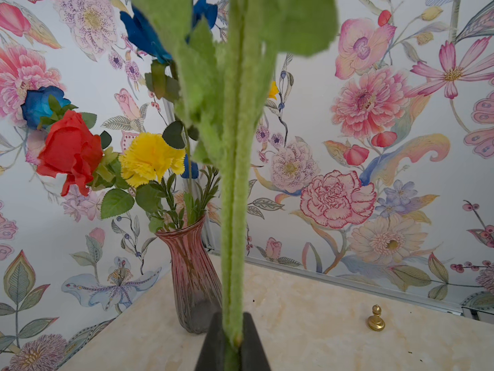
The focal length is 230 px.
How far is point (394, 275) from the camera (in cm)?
50.0
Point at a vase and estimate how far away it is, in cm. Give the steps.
Position in the image: (197, 283)
Edge pixels: (173, 282), (215, 270)
Span in pixels = sqrt((215 - 173)^2 + (282 - 270)^2) = 44 px
Actual span: about 8.0 cm
Distance from the camera = focal length * actual span / span in pixels = 230 * 8.0 / 44 = 41.8 cm
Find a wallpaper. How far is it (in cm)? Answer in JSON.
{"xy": [28, 272], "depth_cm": 41.4}
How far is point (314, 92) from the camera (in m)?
0.458
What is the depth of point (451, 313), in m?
0.388
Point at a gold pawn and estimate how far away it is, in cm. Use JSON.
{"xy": [375, 322], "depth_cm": 38.6}
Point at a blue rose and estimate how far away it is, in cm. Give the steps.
Position in the image: (34, 107)
Edge pixels: (23, 115), (60, 89)
Span in pixels = sqrt((60 - 23)^2 + (115 - 89)^2) = 45 px
Actual span: about 7.0 cm
Distance from the camera = focal length * actual span / span in pixels = 230 * 7.0 / 45 = 35.8 cm
